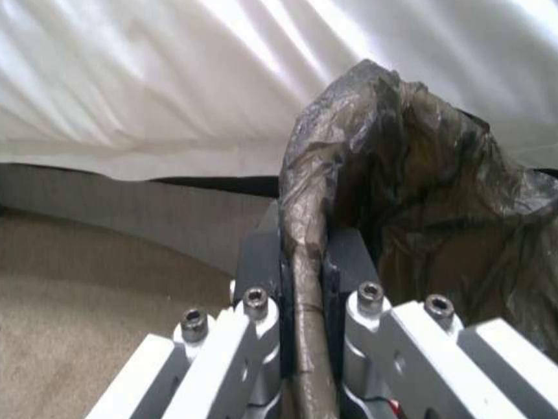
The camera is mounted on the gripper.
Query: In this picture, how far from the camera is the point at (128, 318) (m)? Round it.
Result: 0.55 m
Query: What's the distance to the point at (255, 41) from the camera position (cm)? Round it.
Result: 30 cm
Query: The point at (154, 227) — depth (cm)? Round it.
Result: 63 cm
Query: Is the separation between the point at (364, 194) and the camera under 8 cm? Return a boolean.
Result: False
